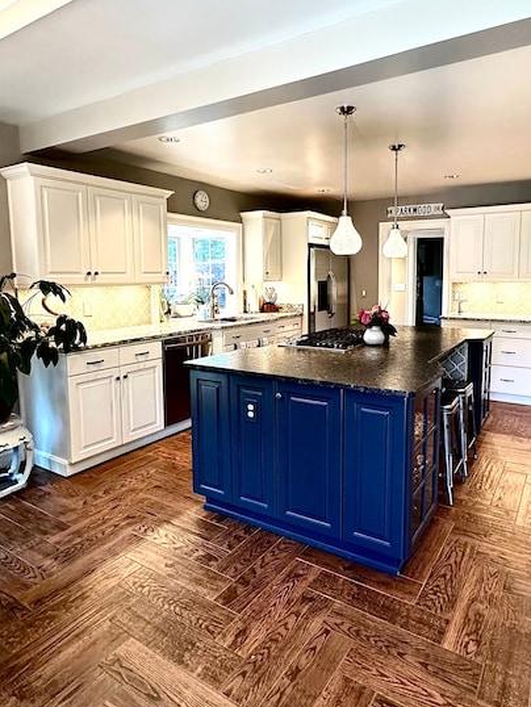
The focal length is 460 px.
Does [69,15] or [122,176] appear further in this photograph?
[122,176]

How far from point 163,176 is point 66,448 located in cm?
296

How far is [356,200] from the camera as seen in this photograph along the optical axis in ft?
22.5

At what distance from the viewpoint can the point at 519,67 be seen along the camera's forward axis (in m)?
2.27

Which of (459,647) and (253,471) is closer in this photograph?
(459,647)

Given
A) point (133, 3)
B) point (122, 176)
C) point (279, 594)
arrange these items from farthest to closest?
point (122, 176) → point (279, 594) → point (133, 3)

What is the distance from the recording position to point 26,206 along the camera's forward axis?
337 cm

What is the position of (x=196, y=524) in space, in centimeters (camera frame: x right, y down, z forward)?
(-40, 99, 284)

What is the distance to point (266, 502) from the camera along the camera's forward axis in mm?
2726

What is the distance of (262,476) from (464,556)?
3.79 feet

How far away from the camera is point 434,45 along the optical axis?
5.61 ft

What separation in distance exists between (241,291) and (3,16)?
4192 mm

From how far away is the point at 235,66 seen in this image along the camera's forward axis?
89.5 inches

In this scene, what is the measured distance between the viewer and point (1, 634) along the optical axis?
6.74 feet

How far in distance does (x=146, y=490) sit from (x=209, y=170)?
325cm

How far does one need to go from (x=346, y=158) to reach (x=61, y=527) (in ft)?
11.5

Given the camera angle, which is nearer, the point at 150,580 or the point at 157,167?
the point at 150,580

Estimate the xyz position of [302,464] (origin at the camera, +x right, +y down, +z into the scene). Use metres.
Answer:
(0.21, 0.58, 2.52)

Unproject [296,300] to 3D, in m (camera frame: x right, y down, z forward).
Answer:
(0.45, -0.78, 6.40)

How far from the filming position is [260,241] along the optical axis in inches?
234

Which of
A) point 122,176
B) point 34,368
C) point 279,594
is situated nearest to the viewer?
point 279,594

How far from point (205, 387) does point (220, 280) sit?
10.8 ft

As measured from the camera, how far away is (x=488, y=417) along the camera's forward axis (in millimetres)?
4731
